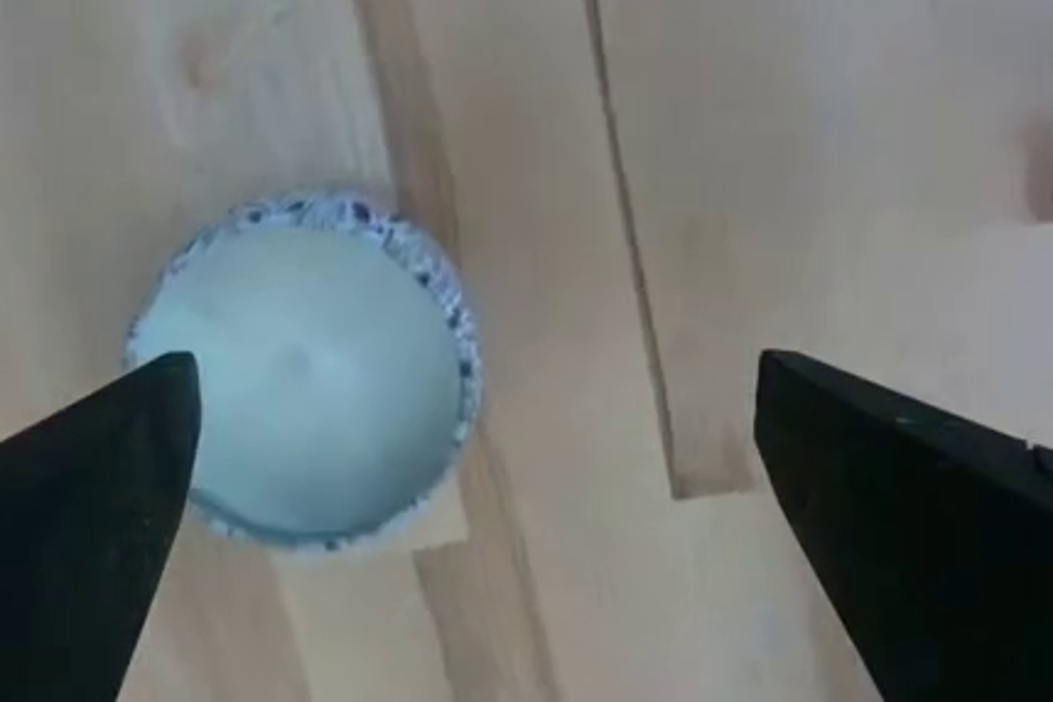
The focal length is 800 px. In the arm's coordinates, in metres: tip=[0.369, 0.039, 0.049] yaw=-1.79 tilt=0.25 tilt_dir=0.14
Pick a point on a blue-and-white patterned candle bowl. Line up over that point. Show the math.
Blue-and-white patterned candle bowl: at (308, 298)
Going straight down, the gripper lands at: (497, 313)
Gap right in the image ~ -0.034 m
Gap up in the image ~ 0.008 m
Image right, in the arm's axes = (cos(yaw), sin(yaw)) = (cos(-1.79), sin(-1.79)) = (-0.217, -0.976)
Image up, in the arm's axes = (-sin(yaw), cos(yaw)) = (0.976, -0.217)
Move = gap right * image right + gap up * image up = -0.034 * (-0.217, -0.976) + 0.008 * (0.976, -0.217) = (0.015, 0.031) m
New position = tip + move = (0.369, 0.039) + (0.015, 0.031) = (0.384, 0.070) m
Length of the move = sqrt(0.015**2 + 0.031**2) = 0.034 m
Lined up before moving (within 0.02 m)? 0.034 >= 0.02, so no
